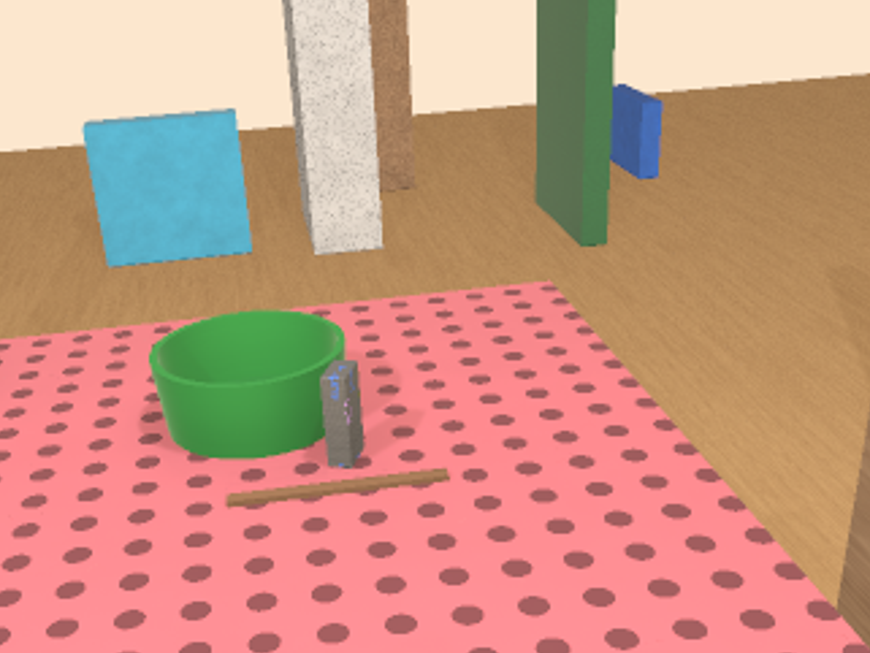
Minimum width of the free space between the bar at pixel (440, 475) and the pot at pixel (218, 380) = 42 mm
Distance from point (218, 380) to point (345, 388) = 153 mm
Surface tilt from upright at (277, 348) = 6°
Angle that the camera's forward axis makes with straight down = 68°
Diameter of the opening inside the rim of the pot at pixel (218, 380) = 110 mm
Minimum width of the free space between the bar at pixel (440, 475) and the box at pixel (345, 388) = 16 mm
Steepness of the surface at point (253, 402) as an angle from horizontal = 85°
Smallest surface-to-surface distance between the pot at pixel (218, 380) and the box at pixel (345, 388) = 12 mm
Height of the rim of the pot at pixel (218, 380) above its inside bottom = 43 mm
